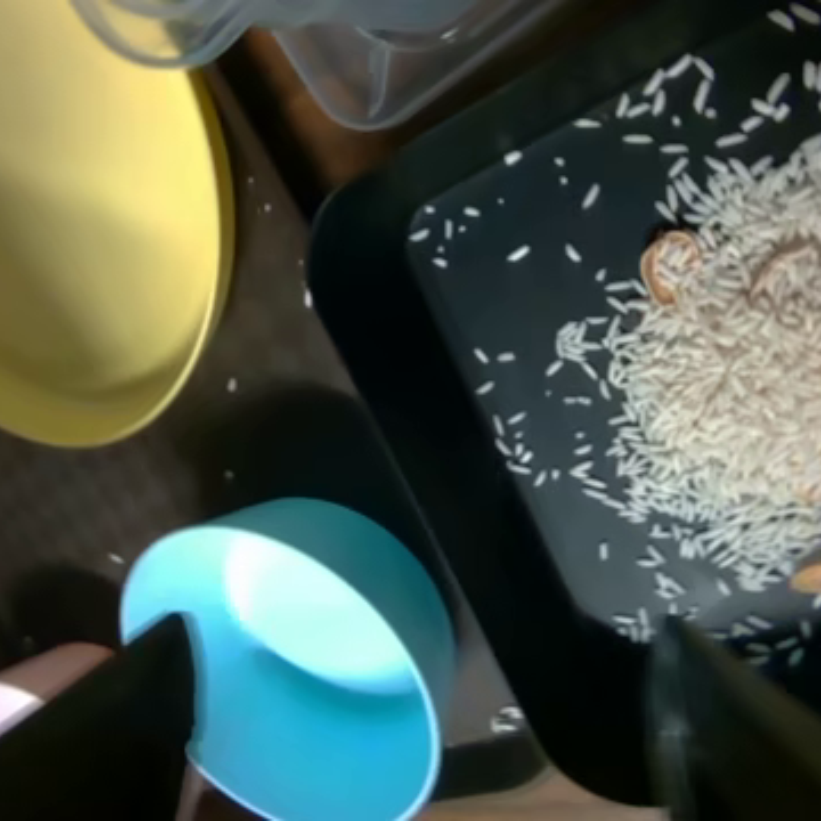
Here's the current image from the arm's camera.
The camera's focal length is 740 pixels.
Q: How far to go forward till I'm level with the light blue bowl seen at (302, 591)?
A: Looks like 0.154 metres.
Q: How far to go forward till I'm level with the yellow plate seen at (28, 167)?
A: Looks like 0.207 metres.
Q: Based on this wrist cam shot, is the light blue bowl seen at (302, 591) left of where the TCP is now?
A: Yep
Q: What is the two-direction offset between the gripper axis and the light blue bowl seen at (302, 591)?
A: Move 0.044 metres to the left and 0.109 metres down.
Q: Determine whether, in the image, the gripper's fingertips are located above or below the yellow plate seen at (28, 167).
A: In the image, the gripper's fingertips are below the yellow plate seen at (28, 167).
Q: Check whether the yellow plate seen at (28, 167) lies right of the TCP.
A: Nope
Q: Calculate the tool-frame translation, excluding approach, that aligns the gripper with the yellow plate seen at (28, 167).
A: To center the yellow plate seen at (28, 167) on the tool axis, the gripper moves 0.142 metres to the left and 0.039 metres up.
